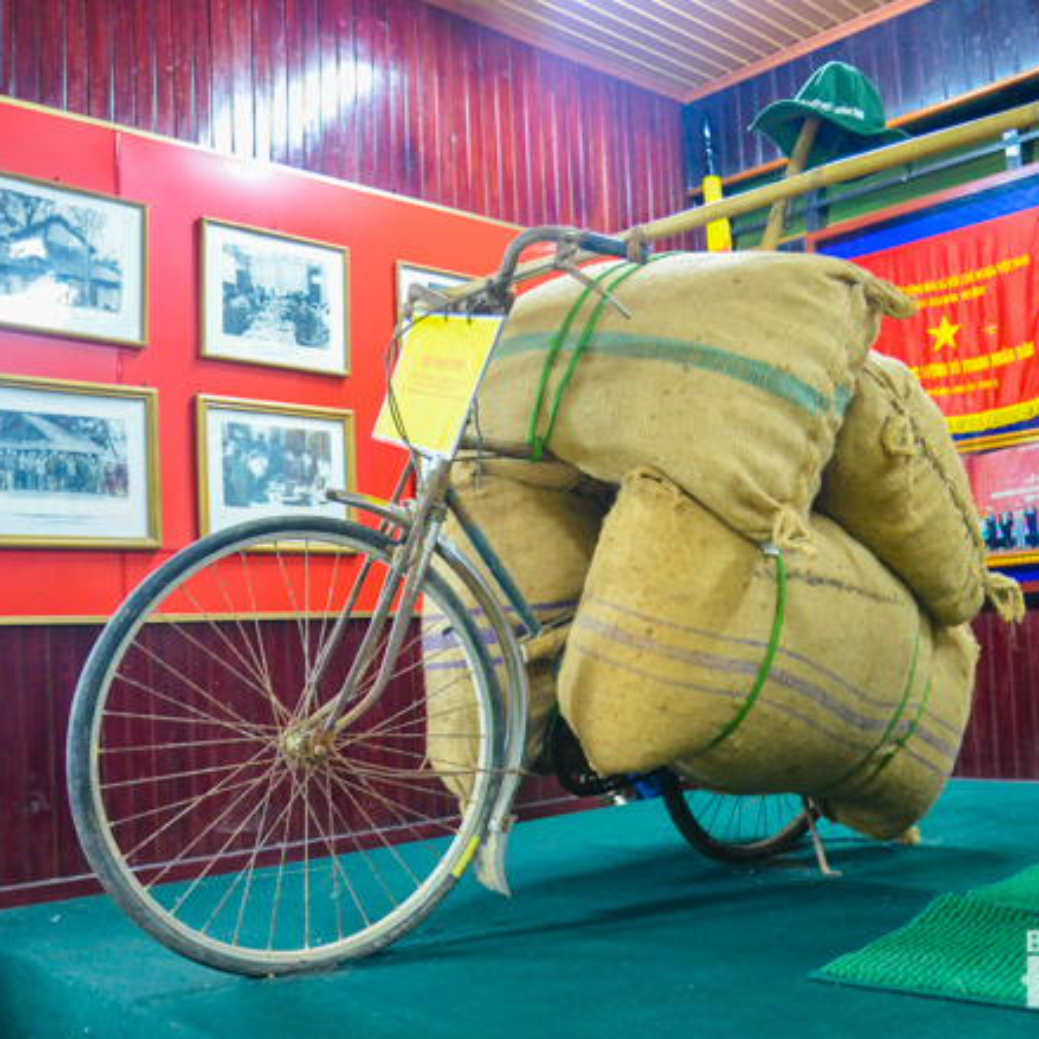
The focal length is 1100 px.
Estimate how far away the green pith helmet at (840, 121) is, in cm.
222.7
